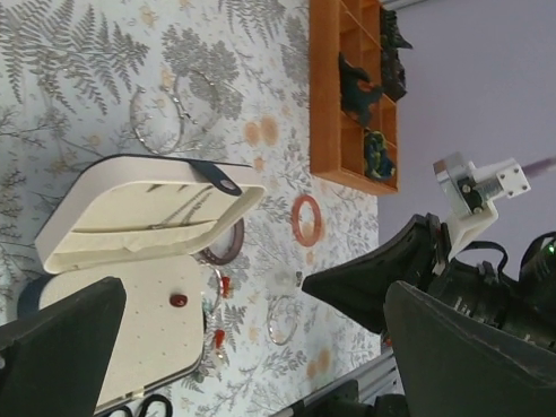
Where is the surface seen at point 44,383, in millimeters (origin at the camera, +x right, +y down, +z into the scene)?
(-51, 39, 92)

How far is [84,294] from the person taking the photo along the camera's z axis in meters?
0.12

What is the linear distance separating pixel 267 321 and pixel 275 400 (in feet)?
0.35

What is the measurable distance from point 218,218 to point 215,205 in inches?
1.14

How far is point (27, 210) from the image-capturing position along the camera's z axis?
311 millimetres

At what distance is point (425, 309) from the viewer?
11.4 cm

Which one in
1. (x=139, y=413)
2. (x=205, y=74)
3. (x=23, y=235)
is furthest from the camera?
(x=205, y=74)

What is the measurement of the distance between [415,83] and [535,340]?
27.25 inches

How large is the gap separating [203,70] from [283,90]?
161 millimetres

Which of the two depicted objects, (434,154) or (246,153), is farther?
(434,154)

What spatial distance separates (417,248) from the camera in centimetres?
35.1

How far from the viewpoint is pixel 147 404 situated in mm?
381

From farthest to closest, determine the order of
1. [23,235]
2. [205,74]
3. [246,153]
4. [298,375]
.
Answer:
[298,375], [246,153], [205,74], [23,235]

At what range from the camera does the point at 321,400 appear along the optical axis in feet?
2.10

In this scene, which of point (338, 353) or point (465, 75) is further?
point (465, 75)

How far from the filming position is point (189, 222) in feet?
1.21

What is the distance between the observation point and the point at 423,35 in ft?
3.04

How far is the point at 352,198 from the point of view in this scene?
2.598 feet

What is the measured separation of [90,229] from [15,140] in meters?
0.09

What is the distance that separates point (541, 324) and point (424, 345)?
281mm

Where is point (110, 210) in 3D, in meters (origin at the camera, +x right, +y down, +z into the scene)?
(-0.111, 0.002, 0.287)

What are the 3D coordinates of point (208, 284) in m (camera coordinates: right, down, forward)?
(-0.075, 0.081, 0.465)

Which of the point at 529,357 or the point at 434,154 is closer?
the point at 529,357
